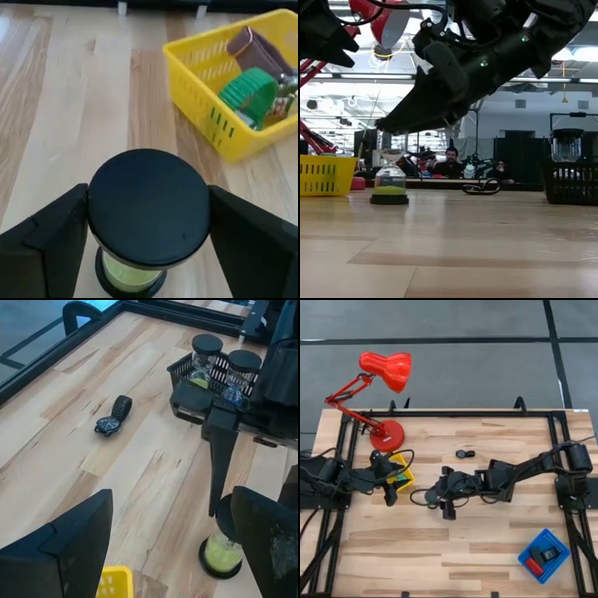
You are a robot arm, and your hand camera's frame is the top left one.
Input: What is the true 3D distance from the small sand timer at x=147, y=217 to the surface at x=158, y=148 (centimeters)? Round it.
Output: I'd say 15 centimeters.
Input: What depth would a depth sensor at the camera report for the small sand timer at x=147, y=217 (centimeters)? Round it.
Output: Roughly 9 centimeters.
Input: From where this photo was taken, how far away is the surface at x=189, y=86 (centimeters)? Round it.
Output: Roughly 22 centimeters from the viewpoint.
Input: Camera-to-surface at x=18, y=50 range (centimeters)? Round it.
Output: Its depth is about 30 centimeters.
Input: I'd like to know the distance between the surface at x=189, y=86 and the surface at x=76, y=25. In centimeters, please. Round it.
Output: Around 21 centimeters, point to point.
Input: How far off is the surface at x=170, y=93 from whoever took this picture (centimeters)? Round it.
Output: About 27 centimeters.
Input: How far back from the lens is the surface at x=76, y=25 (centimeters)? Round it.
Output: Around 34 centimeters.
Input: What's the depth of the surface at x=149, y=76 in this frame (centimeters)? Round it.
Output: It's about 29 centimeters away.
